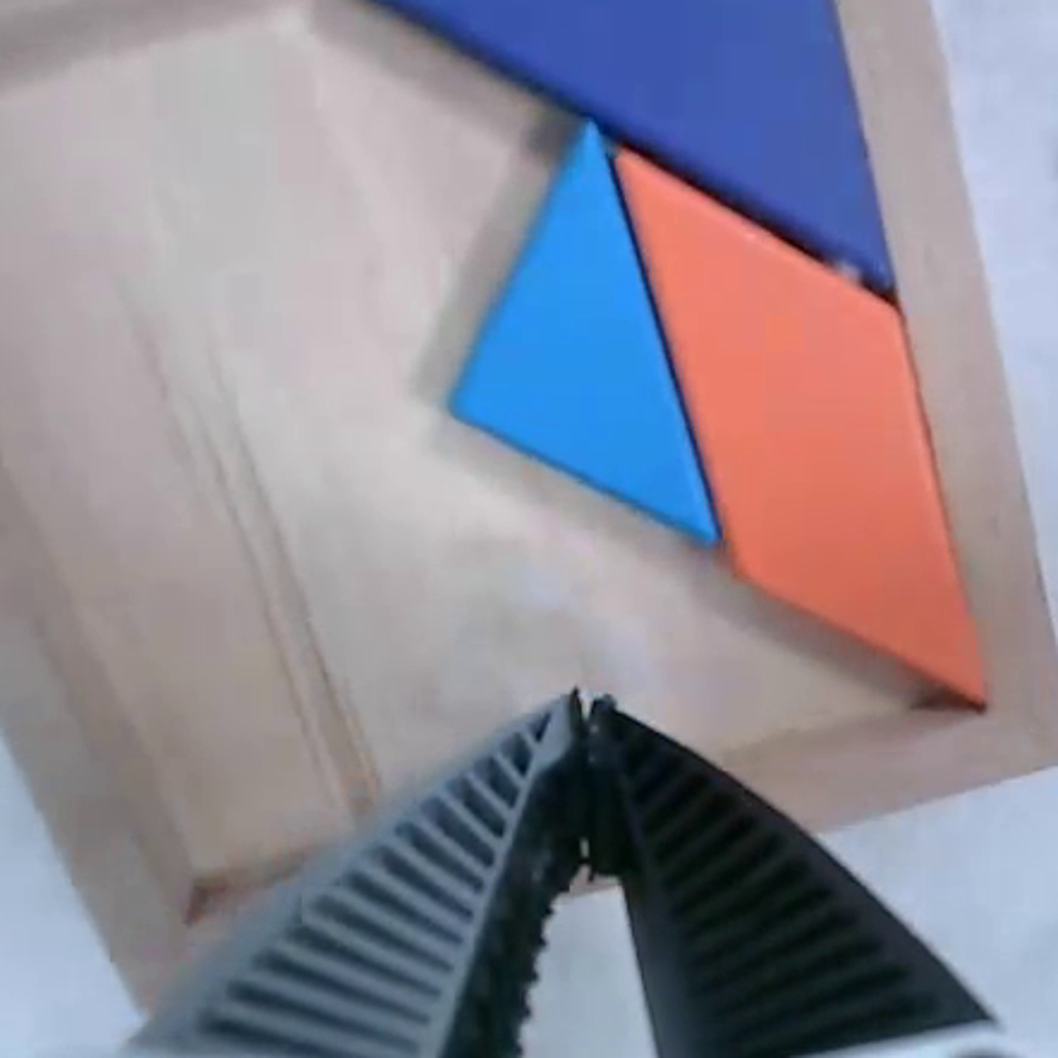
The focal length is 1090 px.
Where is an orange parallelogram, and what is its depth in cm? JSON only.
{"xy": [827, 434], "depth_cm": 11.3}
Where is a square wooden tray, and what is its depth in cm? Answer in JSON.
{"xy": [970, 482], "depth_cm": 11.6}
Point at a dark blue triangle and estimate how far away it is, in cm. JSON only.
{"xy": [671, 63], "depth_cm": 10.3}
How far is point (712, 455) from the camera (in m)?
0.113
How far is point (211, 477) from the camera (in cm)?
11.8
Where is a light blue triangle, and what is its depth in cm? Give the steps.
Pixel: (587, 350)
Edge pixels: (454, 392), (659, 332)
Span in pixels = √((659 − 454)² + (392 − 332)²) = 214 px
Actual span ≈ 2.2 cm
Depth = focal length × actual span / span in pixels = 1090 × 2.2 / 214 = 11.2 cm
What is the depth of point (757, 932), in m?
0.092
